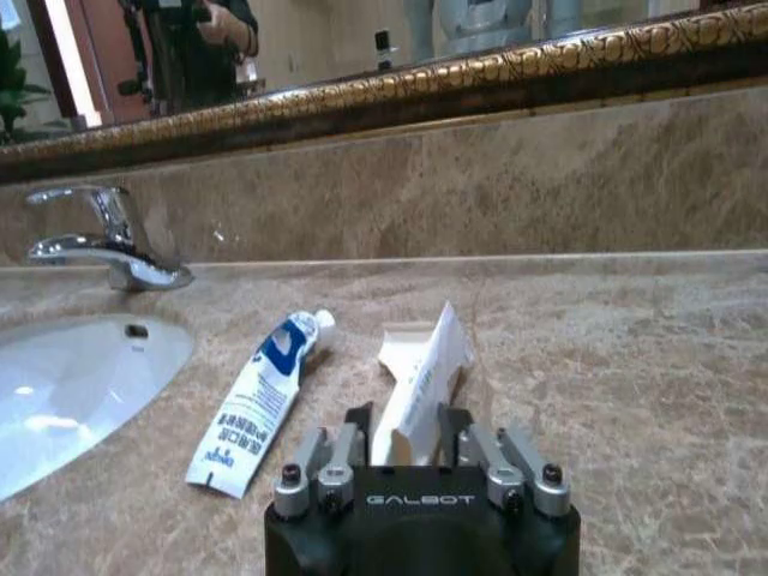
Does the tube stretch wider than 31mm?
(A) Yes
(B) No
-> A
